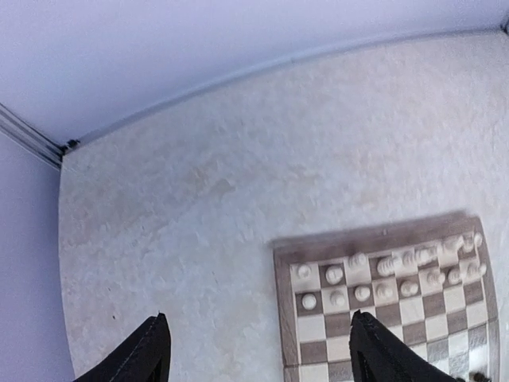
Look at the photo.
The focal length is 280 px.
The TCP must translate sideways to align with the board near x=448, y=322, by 9.2 inches to the right.
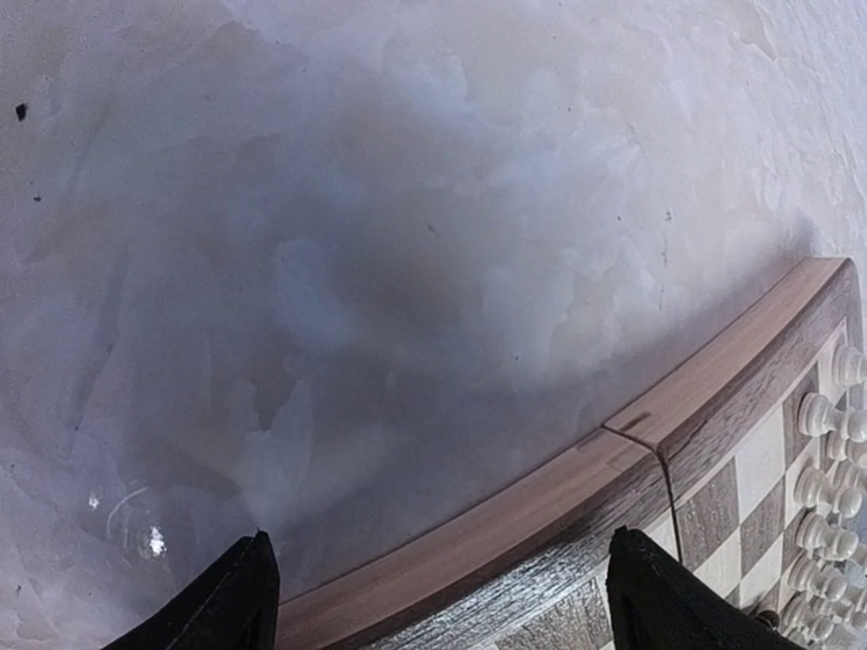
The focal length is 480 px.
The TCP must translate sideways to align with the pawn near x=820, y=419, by 5.8 inches to the right.
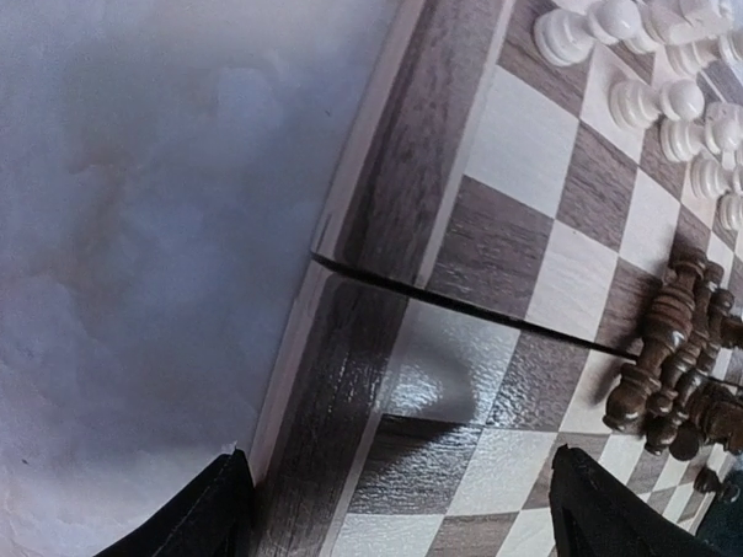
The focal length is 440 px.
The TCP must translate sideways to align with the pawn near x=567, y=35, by 2.0 inches to the right.
